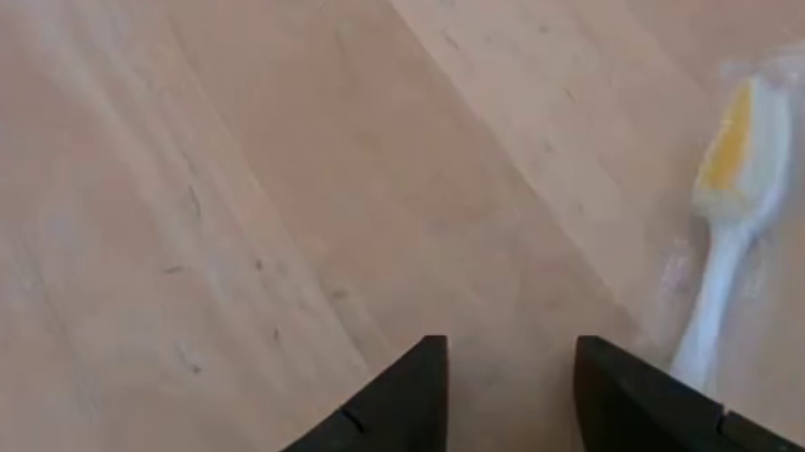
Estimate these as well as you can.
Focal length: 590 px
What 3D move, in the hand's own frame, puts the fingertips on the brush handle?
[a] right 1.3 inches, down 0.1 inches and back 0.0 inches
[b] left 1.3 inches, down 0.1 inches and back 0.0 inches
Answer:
[a] right 1.3 inches, down 0.1 inches and back 0.0 inches
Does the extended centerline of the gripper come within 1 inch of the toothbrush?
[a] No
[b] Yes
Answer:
[a] No
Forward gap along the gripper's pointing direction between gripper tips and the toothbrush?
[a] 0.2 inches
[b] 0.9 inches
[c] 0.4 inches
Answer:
[b] 0.9 inches
